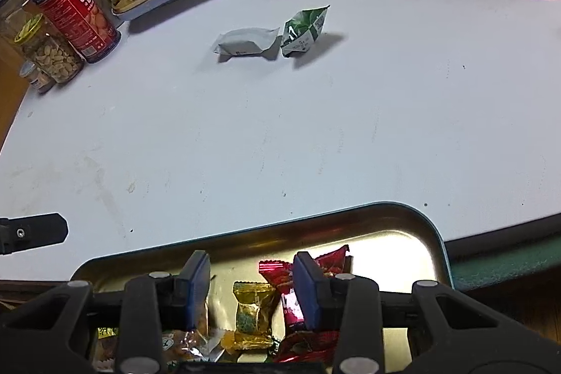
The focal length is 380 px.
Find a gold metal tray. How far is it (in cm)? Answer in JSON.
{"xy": [395, 246], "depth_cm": 23.5}
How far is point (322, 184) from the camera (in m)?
0.297
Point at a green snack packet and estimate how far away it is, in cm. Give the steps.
Pixel: (303, 27)
Edge pixels: (285, 25), (319, 35)
Apparent size = √((319 − 285)² + (35 − 25)²) = 35 px
True size ≈ 3.6 cm
Depth = focal length × true size ÷ apparent size = 380 × 3.6 ÷ 35 = 39.1 cm
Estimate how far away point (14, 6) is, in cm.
51.2
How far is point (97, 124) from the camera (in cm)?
46.9
